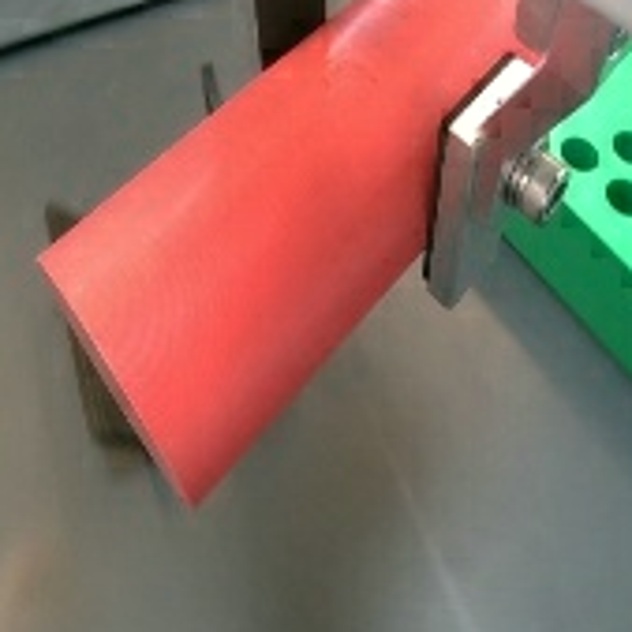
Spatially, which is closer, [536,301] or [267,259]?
[267,259]

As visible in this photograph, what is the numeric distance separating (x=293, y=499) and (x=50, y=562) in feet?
0.384

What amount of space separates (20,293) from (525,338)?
298mm

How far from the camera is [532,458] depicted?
11.78 inches

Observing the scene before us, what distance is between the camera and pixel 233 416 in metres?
0.126

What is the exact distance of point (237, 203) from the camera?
0.406 ft

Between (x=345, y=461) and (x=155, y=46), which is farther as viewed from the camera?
(x=155, y=46)

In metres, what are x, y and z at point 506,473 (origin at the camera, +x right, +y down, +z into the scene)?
(0.098, 0.060, 0.296)

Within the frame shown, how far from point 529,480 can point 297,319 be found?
20.9 cm

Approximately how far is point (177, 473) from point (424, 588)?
0.186 meters

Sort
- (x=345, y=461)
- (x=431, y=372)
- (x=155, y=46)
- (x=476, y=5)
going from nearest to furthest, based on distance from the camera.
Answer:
(x=476, y=5) < (x=345, y=461) < (x=431, y=372) < (x=155, y=46)

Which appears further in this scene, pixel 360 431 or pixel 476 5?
pixel 360 431

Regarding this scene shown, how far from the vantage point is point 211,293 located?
0.119 m

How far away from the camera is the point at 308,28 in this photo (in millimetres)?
172

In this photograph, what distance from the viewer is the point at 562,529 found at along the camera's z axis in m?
0.283

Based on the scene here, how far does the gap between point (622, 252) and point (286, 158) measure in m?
0.232

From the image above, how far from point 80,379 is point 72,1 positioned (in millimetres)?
274

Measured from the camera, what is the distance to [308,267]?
128 millimetres

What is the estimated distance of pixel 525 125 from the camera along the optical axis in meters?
0.120

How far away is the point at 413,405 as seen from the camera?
31.4cm

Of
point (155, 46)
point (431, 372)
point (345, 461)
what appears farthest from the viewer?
point (155, 46)

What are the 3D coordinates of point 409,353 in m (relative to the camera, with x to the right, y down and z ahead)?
(0.053, 0.016, 0.328)

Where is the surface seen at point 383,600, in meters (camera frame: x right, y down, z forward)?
(0.031, 0.099, 0.272)
